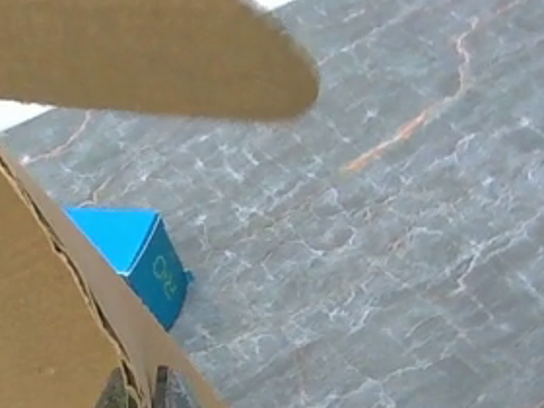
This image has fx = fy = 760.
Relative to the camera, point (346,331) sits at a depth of 34.9 centimeters.
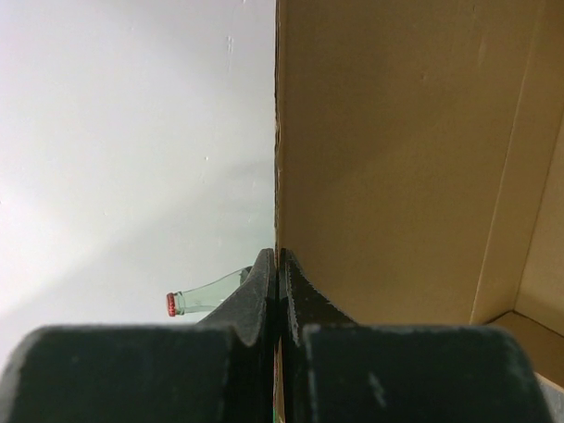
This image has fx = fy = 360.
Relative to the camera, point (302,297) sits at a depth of 9.6 centimeters.
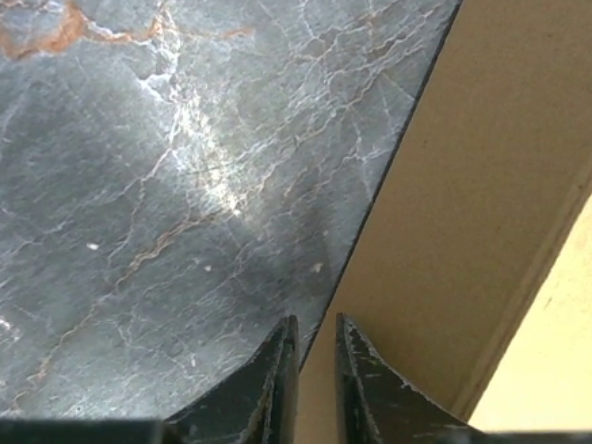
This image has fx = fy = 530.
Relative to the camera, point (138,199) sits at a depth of 12.4 centimeters.
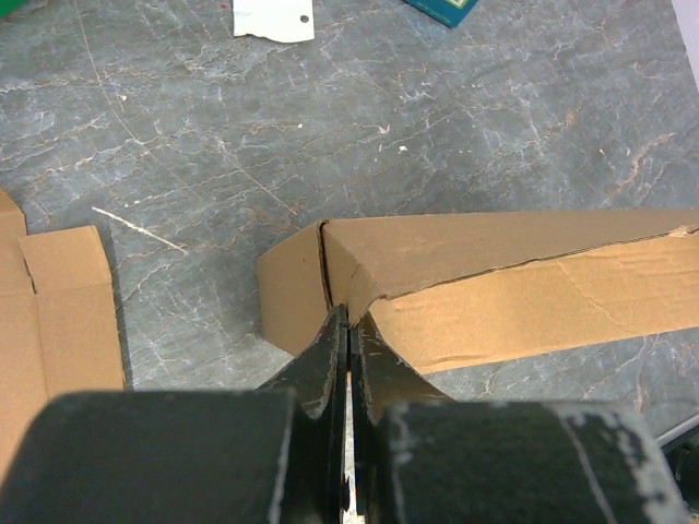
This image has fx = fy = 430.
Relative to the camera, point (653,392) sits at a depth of 47.3 centimeters.
